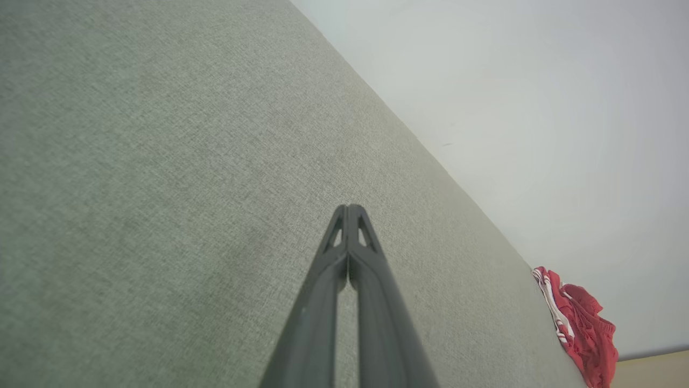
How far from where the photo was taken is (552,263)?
32.26 inches

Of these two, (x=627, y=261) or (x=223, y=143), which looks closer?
(x=223, y=143)

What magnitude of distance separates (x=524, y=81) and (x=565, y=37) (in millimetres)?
97

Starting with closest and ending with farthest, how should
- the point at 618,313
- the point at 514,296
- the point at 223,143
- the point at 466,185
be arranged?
1. the point at 223,143
2. the point at 514,296
3. the point at 466,185
4. the point at 618,313

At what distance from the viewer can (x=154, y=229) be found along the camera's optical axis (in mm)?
133

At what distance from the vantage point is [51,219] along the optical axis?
108mm

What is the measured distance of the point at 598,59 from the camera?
48.3 cm

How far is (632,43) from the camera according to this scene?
0.45 m

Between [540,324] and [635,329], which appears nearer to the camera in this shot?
[540,324]

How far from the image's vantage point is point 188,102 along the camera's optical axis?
0.17 m

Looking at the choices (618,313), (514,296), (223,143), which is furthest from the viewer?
(618,313)

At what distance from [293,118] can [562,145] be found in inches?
26.06

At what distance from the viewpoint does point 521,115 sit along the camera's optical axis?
1.896ft

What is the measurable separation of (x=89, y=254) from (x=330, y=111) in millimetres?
236

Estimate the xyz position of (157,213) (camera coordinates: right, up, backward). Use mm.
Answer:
(-99, -4, -137)

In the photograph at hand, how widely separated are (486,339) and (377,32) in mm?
567

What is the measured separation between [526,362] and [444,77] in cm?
53.2

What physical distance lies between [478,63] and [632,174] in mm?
478

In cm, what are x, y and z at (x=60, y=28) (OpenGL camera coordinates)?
(-16.6, 10.3, -13.9)

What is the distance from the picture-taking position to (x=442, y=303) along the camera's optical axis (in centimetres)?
26.2

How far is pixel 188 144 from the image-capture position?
0.16 m

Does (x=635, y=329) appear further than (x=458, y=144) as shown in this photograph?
Yes

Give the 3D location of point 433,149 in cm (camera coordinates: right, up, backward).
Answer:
(22.2, 14.4, -66.6)
